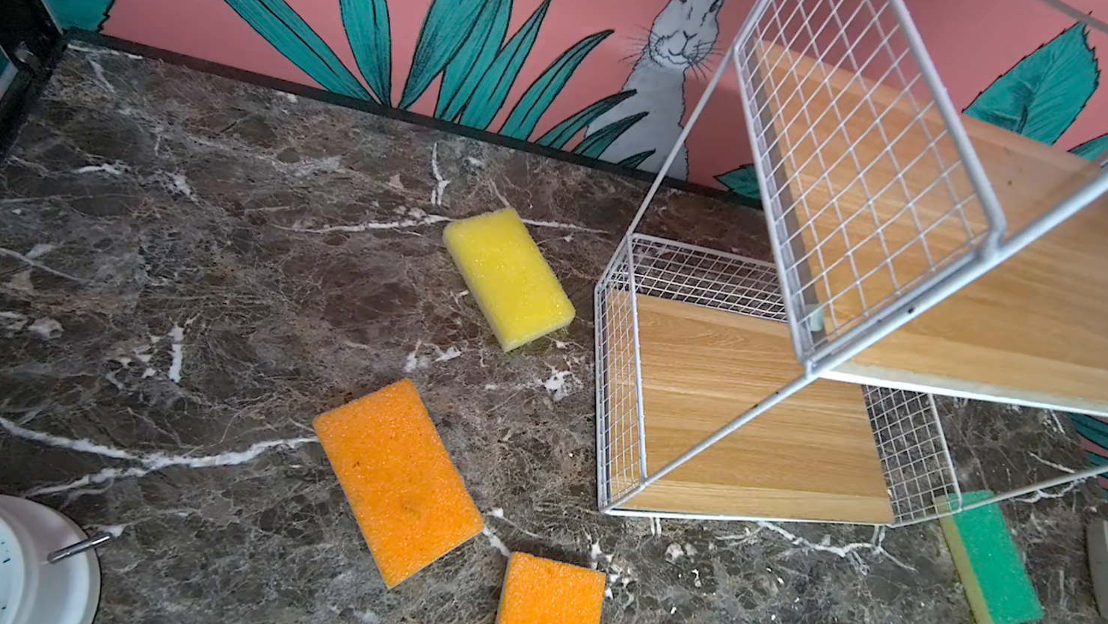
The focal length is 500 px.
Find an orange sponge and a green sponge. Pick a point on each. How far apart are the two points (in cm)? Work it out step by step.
Orange sponge: at (410, 500), depth ≈ 33.5 cm
Green sponge: at (1002, 599), depth ≈ 48.1 cm
Difference in the image plane ≈ 52.6 cm
Depth difference = 48.1 − 33.5 = 14.6 cm
Straight-line distance = √(difference in the image plane² + depth difference²) = √(52.6² + 14.6²) = 54.6 cm
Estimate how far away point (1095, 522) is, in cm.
58.1
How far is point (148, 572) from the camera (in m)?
0.29
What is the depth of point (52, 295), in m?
0.33
